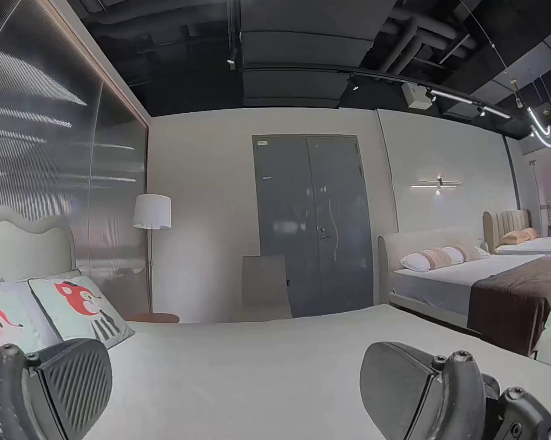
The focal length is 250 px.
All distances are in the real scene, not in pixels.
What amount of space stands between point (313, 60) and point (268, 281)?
7.467 ft

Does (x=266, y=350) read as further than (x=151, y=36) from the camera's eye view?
No

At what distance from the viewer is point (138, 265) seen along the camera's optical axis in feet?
7.674

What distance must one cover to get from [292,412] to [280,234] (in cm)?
248.4

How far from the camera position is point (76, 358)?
6.1 centimetres

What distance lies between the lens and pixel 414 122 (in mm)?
3422

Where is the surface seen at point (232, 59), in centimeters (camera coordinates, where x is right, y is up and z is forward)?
(-32.9, 141.3, 185.0)

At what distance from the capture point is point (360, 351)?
31.44 inches

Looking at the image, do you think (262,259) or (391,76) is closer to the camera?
(262,259)

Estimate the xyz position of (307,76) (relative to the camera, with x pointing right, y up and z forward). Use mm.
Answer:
(417, 1660, 2553)

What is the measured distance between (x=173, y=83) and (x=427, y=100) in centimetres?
399.0

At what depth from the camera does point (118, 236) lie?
199.9 centimetres

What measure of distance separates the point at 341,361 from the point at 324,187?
255.0 cm

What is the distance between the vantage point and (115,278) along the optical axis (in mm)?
1839

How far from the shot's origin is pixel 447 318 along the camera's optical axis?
176.8cm

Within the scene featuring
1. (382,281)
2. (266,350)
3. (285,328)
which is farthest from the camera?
(382,281)

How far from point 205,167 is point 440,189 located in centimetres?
347.4

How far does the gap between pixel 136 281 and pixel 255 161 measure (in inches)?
77.75

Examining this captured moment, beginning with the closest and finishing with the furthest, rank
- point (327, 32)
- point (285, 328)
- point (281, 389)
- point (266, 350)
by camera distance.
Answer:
point (281, 389), point (266, 350), point (285, 328), point (327, 32)

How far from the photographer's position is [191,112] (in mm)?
2981

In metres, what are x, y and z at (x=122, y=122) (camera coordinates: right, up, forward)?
(-1.602, 1.080, 2.170)

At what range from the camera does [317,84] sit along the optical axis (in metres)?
2.720

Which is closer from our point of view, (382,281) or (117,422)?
(117,422)
